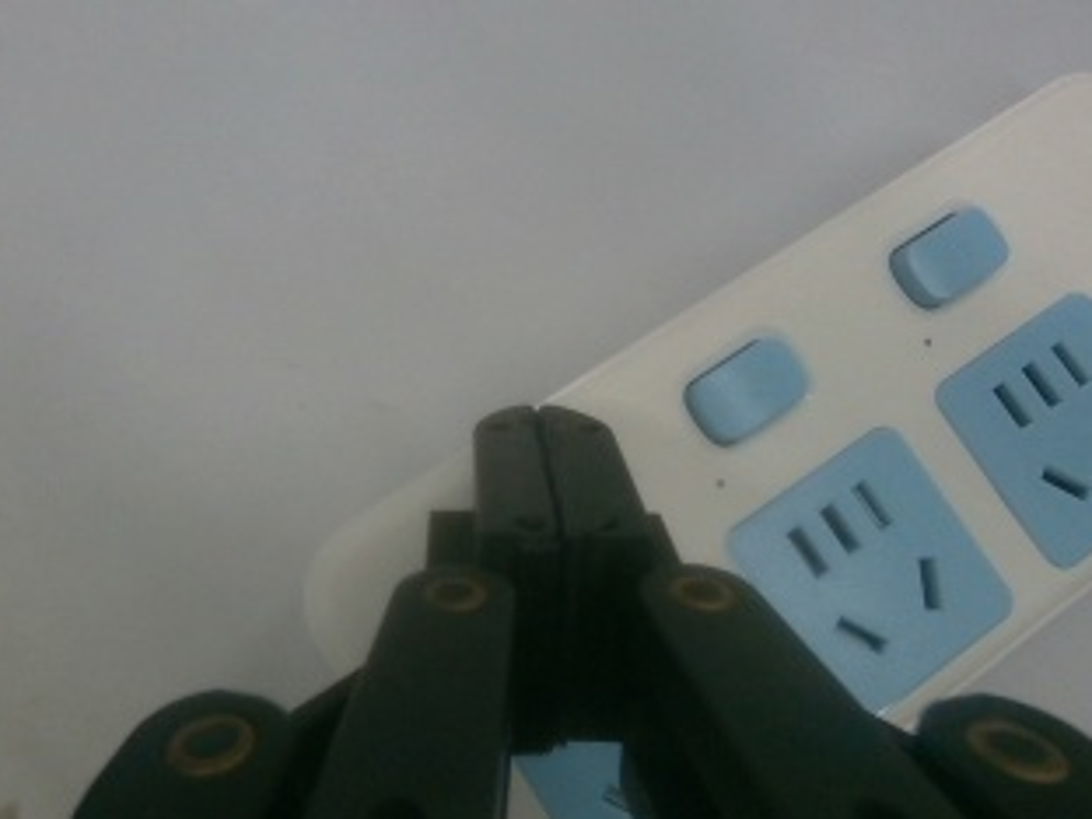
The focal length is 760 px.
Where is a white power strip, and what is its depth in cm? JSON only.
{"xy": [908, 421], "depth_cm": 11.9}
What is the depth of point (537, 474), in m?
0.087
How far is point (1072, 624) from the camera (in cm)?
14.6
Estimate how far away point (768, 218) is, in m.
0.155
